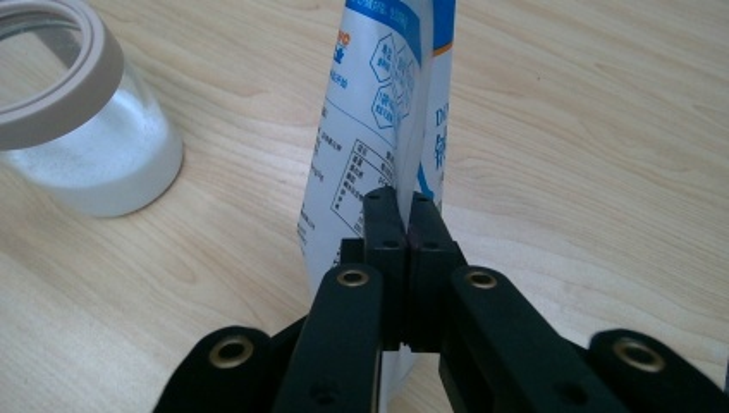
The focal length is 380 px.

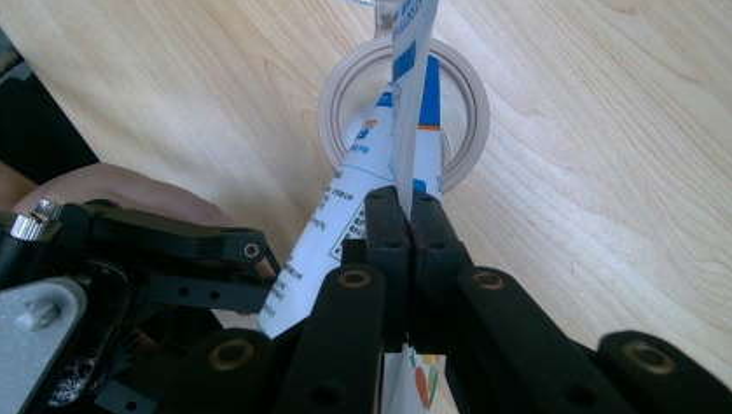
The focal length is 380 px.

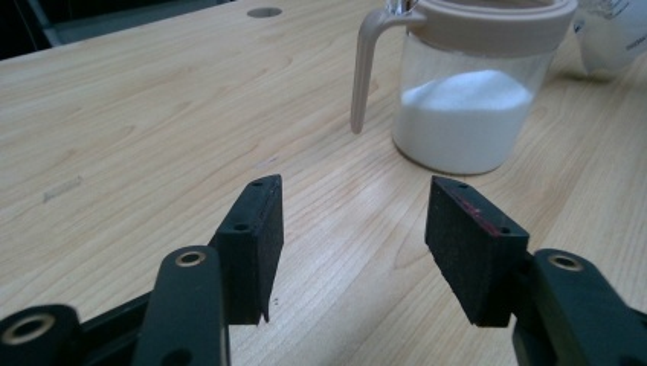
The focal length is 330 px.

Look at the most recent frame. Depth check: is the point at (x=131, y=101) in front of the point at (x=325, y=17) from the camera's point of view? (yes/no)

yes

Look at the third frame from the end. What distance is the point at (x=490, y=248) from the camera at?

22.4 cm

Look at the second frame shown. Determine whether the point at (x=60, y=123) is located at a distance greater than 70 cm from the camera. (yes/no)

no

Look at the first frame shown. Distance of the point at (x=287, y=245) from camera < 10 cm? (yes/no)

no

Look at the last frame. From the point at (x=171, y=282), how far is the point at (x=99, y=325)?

1.5 cm

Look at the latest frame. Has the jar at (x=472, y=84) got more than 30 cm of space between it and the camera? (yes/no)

no

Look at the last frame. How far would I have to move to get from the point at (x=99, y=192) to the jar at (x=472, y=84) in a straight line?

22.2 cm

